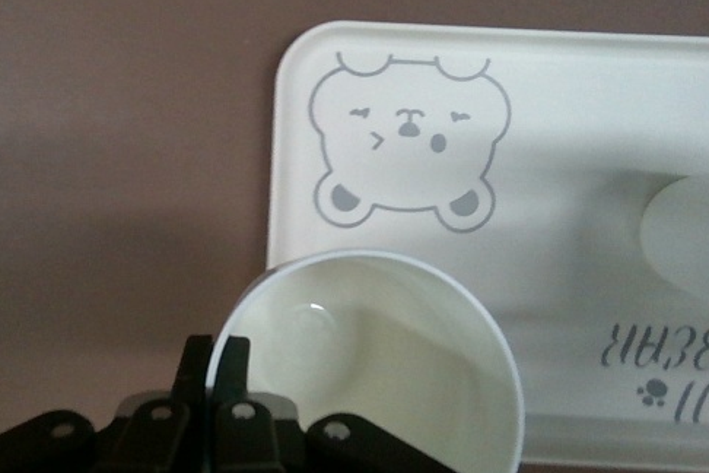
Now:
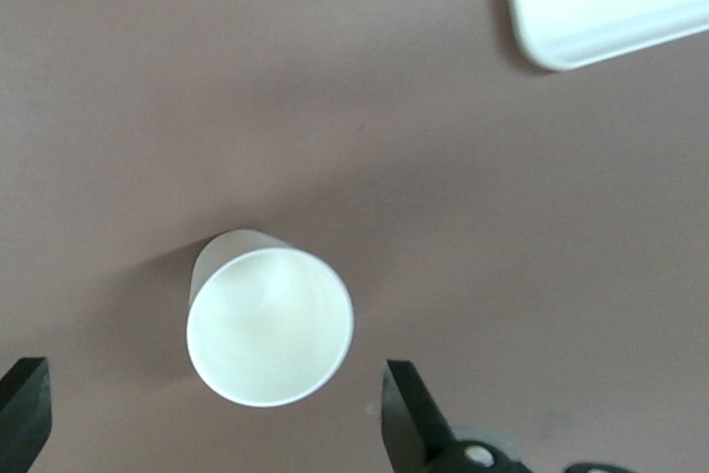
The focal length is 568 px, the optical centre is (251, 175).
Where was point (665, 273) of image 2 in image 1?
out of view
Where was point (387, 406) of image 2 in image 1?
on the gripper
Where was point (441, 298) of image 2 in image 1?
out of view
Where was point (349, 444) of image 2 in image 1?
out of view
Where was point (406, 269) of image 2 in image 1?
out of view
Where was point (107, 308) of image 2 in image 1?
out of view
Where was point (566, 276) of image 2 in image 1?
out of view
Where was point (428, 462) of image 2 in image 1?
on the gripper
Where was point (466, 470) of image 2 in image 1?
on the gripper
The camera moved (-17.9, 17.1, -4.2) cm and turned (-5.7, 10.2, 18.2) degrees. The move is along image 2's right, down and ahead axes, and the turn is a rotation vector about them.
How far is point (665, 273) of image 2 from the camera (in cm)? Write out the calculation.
Same point in image 1: out of view, so can't triangulate
Depth ≈ 40.0 cm
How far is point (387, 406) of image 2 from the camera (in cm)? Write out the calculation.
Same point in image 1: it moves with the camera, so can't triangulate
Depth ≈ 14.4 cm
